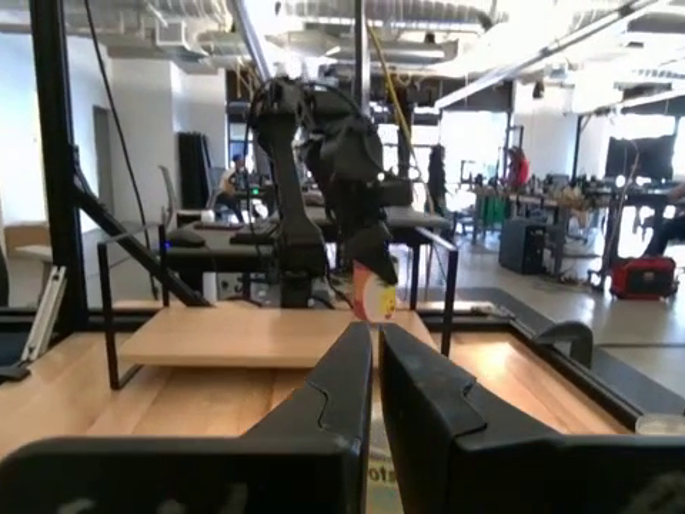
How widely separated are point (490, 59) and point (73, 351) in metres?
5.14

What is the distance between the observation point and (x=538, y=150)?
5029 millimetres

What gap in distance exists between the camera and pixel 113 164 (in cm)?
454.6

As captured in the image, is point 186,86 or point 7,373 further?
point 186,86

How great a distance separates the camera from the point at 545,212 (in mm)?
5000

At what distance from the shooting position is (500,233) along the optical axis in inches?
219.84

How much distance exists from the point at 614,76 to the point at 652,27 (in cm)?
64.3

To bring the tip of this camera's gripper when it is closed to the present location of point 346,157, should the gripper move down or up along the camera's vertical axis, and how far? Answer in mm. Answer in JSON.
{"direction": "up", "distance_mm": 133}

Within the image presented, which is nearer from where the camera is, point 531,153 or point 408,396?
point 408,396

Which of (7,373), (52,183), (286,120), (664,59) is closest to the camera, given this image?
(7,373)

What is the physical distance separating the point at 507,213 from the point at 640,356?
2.60 m

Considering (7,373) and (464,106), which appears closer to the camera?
(7,373)

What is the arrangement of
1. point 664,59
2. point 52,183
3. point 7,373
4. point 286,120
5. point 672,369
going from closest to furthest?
point 7,373 < point 52,183 < point 286,120 < point 672,369 < point 664,59

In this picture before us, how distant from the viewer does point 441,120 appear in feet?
16.28

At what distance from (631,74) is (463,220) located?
2284 mm

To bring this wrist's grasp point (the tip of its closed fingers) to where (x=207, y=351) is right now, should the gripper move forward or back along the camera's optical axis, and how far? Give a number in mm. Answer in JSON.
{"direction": "forward", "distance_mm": 446}

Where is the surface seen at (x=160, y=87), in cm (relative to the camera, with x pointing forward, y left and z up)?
(461.6, 183.2, 170.1)

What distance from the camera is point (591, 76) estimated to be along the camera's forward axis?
487.9cm

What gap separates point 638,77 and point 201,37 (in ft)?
14.72

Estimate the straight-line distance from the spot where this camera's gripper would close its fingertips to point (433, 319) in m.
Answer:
0.72

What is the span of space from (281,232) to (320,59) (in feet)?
14.53

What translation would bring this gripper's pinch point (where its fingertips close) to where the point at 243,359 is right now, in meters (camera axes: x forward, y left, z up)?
(0.439, 0.127, -0.102)

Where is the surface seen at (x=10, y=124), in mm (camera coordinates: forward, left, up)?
(4181, 3059, 1217)

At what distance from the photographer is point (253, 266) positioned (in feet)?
3.72

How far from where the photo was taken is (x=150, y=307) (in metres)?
0.80

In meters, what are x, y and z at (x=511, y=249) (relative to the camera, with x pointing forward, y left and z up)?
(5.225, -1.898, 0.087)

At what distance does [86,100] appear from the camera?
14.505 feet
